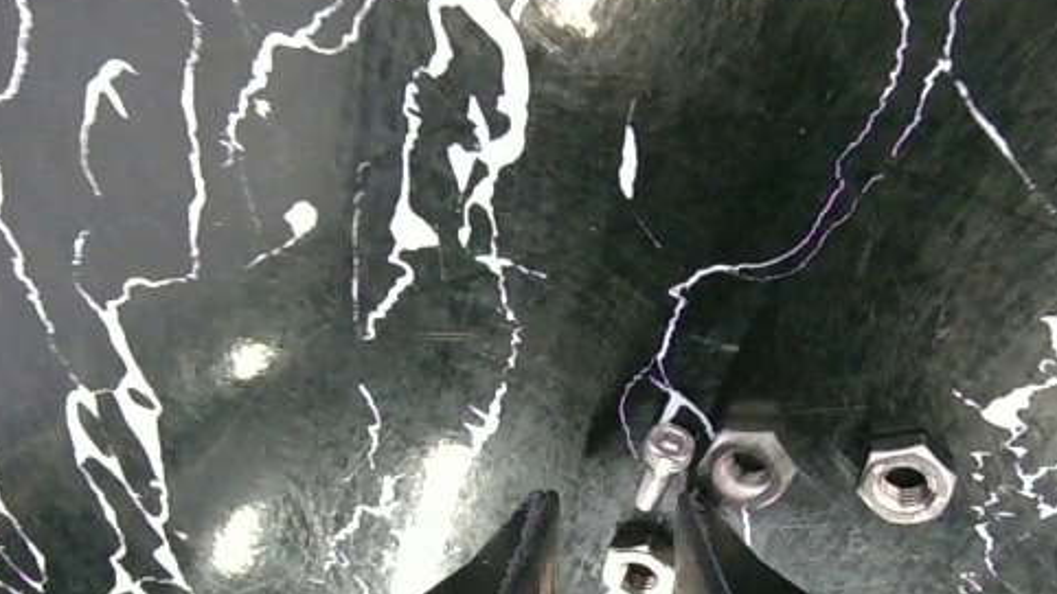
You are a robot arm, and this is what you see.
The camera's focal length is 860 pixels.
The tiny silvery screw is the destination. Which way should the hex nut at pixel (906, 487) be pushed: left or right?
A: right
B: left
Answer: B
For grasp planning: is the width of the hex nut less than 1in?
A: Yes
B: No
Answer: A
